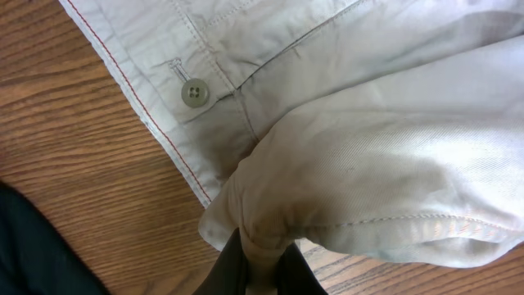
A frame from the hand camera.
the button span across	0.7 in
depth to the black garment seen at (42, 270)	7.1 in
